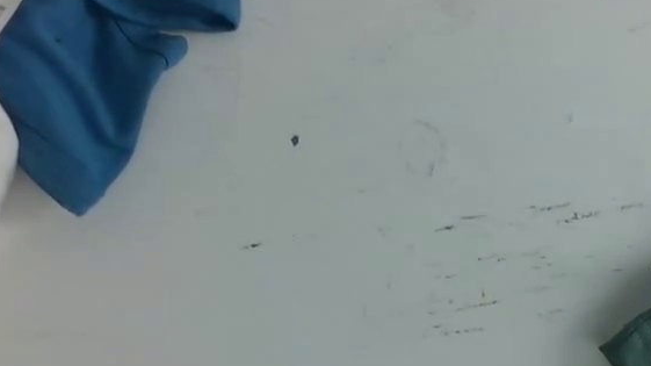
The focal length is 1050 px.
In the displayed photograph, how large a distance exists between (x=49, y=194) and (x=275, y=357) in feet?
0.339

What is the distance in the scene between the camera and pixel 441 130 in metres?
0.440

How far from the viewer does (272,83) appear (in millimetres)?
437

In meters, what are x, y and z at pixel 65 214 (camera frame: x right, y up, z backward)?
(-0.099, -0.013, -0.412)

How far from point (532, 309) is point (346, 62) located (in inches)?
5.06

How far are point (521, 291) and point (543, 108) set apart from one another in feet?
0.265

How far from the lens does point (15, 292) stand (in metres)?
0.402

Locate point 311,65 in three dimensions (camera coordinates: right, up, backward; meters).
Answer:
(-0.005, 0.048, -0.441)

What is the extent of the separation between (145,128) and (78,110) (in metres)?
0.032

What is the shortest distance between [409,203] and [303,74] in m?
0.069

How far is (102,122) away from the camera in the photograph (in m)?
0.405

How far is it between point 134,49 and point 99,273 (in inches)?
3.47

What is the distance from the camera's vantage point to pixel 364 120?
0.437 m

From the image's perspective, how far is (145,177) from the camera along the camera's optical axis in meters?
0.420

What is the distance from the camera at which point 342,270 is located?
1.374 ft

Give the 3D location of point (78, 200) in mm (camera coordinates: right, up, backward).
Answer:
(-91, -7, -396)

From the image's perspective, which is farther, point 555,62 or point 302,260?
point 555,62

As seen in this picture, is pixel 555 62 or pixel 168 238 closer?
pixel 168 238

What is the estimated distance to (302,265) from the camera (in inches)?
16.43

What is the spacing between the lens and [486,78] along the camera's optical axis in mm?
449
